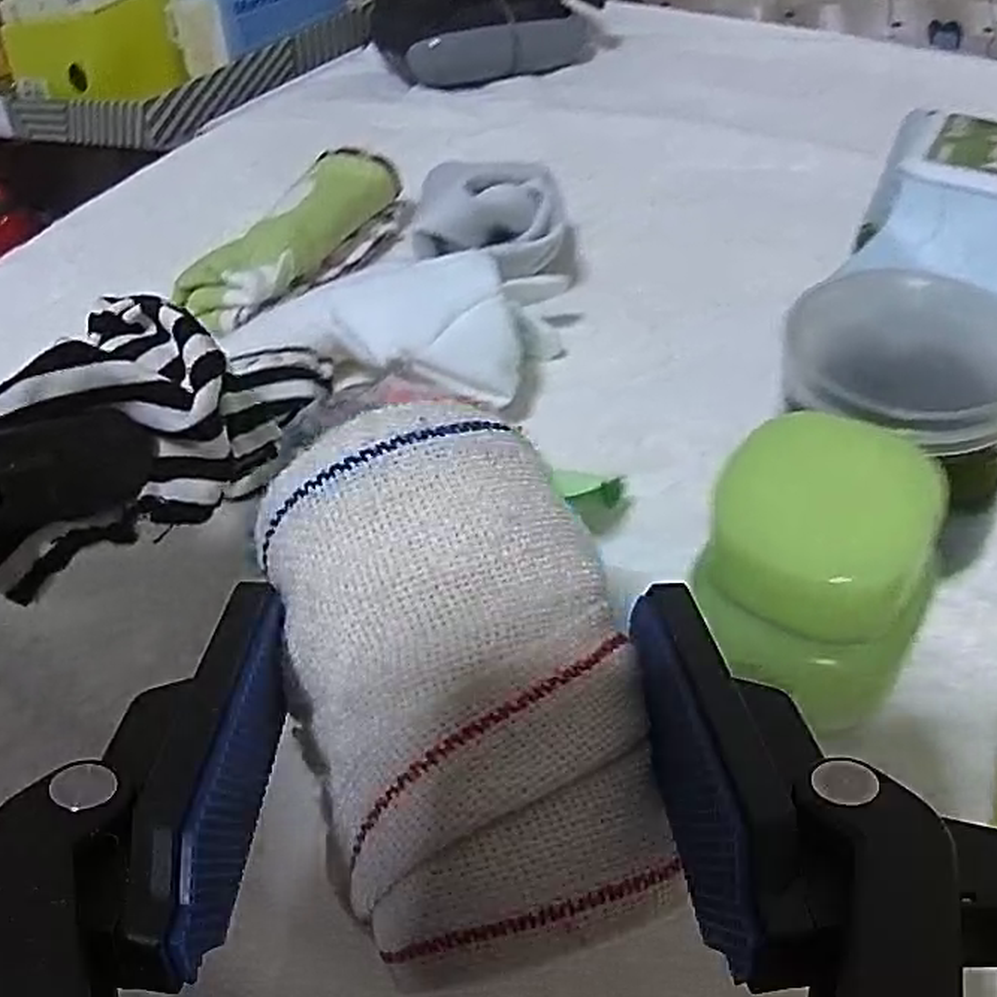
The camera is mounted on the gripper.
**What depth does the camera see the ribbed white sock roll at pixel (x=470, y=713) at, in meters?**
Close to 0.098 meters.

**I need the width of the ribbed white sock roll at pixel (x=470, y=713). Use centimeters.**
About 4.1 centimeters, judging by the image.

